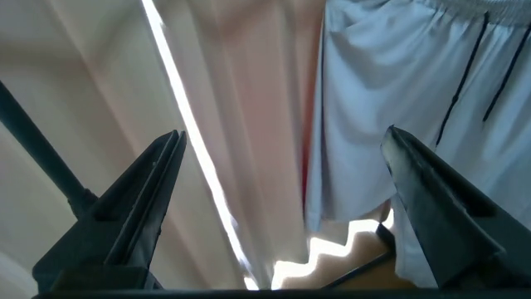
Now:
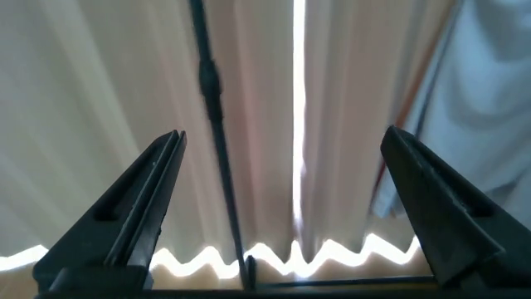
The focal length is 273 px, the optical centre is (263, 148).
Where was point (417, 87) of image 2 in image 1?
[312, 116]
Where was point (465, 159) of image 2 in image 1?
[368, 171]
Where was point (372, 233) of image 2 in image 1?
[313, 237]
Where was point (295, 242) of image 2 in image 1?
[246, 277]
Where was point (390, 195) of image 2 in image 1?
[317, 212]
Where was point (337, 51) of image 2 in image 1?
[228, 107]
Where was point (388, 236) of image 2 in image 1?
[327, 235]
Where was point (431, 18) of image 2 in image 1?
[304, 56]
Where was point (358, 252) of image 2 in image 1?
[307, 260]
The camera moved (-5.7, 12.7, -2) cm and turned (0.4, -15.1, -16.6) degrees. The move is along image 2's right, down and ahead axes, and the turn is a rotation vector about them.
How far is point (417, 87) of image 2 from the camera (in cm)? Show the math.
In image 1: (312, 116)
Lens distortion: small
With the camera's turn undone = (312, 116) rotated by (-0.4, 15.1, 16.6) degrees = (399, 143)
Disparity in y = 143 - 87 = 56 px
Pixels from centre = 143 - 148 = -5 px
Depth = (focal length * move down - pixels from centre * move ahead) / disparity = (273 * 12.7 - (-5) * (-2)) / 56 = (3467.1 - 10) / 56 = 3457.1 / 56 = 61.7 cm
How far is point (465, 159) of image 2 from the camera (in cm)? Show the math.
In image 1: (368, 171)
Lens distortion: small
With the camera's turn undone = (368, 171) rotated by (-0.4, 15.1, 16.6) degrees = (448, 221)
Disparity in y = 221 - 159 = 62 px
Pixels from centre = 221 - 148 = 73 px
Depth = (focal length * move down - pixels from centre * move ahead) / disparity = (273 * 12.7 - 73 * (-2)) / 62 = (3467.1 - (-146)) / 62 = 3613.1 / 62 = 58.3 cm
